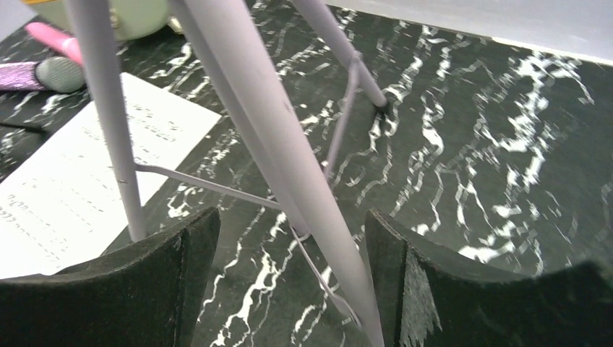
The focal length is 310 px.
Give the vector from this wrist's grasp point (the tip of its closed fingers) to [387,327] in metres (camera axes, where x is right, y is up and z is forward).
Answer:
(0.036, -0.035, -0.040)

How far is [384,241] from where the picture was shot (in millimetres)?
114

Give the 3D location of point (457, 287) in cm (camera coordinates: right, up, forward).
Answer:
(2.9, -2.1, 6.0)

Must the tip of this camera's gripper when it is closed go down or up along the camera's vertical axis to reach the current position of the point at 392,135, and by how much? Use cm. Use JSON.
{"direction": "up", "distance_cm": 6.4}

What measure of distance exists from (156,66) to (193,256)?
45.8 cm

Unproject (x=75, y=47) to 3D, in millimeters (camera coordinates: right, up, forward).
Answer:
(-350, 195, 468)

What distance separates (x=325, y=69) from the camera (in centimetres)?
42.0

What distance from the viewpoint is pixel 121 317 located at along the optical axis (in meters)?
0.070

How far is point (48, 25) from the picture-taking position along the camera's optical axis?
538mm

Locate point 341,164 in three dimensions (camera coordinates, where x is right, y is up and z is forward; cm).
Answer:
(3.8, 1.3, 34.5)

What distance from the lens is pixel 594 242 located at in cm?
26.7

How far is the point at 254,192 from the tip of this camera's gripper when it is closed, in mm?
201

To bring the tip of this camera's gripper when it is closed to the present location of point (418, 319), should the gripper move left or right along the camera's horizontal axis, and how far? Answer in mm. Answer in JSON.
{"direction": "right", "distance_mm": 37}

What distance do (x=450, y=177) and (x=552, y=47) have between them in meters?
0.230

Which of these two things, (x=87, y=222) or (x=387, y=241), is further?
(x=87, y=222)

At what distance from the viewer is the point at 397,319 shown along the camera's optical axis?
98 millimetres

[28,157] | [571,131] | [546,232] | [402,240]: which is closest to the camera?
[402,240]

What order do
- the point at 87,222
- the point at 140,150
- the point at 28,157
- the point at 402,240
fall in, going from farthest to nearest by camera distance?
the point at 28,157 → the point at 140,150 → the point at 87,222 → the point at 402,240

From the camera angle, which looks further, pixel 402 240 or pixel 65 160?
pixel 65 160

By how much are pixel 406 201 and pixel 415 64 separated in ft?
0.635

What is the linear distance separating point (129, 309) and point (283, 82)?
1.248 ft

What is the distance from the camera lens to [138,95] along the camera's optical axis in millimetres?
454

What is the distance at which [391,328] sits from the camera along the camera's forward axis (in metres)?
0.105

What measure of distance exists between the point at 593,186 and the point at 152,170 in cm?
46.4

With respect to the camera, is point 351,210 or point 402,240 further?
point 351,210

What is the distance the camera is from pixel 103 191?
14.85 inches

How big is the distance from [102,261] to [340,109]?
1.088 ft
